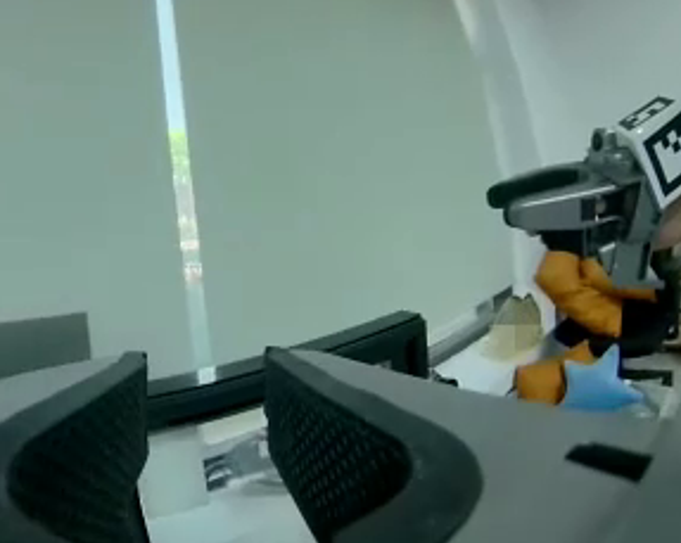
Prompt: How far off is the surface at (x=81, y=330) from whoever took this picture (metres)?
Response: Estimated at 0.463 metres.

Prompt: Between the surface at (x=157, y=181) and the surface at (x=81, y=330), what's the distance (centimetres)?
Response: Approximately 52.8 centimetres.

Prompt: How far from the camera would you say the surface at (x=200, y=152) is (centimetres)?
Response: About 92.1 centimetres from the camera.

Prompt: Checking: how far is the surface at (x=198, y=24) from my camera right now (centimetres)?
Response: 86.7 centimetres, roughly.

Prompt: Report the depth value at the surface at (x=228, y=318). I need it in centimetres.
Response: Roughly 103.4 centimetres.

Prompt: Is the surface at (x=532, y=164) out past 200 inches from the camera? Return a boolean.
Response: False

